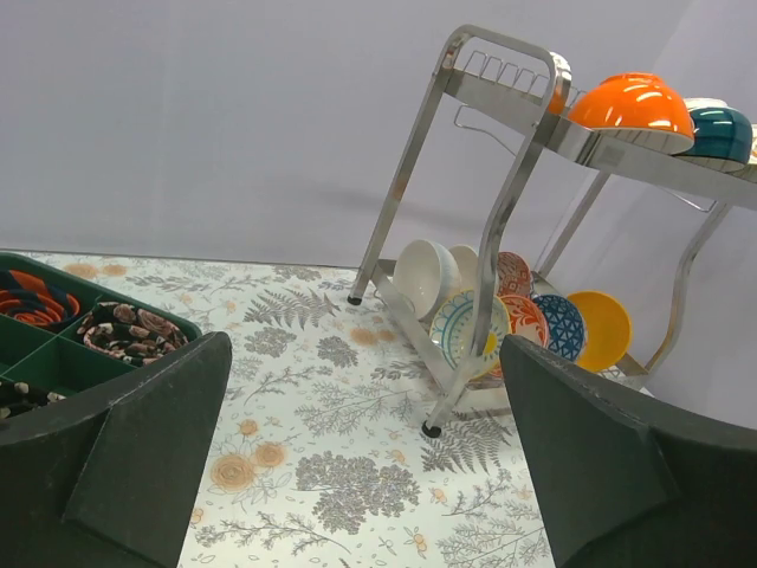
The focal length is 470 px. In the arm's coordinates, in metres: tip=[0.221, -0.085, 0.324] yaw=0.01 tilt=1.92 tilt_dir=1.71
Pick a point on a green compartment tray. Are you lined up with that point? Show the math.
Green compartment tray: at (45, 360)
Going straight down, the gripper lands: below the image
Gap right in the image ~ -0.222 m
Gap up in the image ~ 0.203 m
Image right, in the arm's axes = (cos(yaw), sin(yaw)) = (cos(0.01), sin(0.01)) = (1.000, 0.010)
Image up, in the arm's axes = (-sin(yaw), cos(yaw)) = (-0.010, 1.000)
Move = gap right * image right + gap up * image up = -0.222 * (1.000, 0.010) + 0.203 * (-0.010, 1.000) = (-0.224, 0.201) m
Target = tip + move = (0.221, -0.085) + (-0.224, 0.201) = (-0.003, 0.116) m
Distance to move = sqrt((-0.224)**2 + 0.201**2) = 0.301 m
Lined up (within 0.02 m)? 0.301 >= 0.02, so no
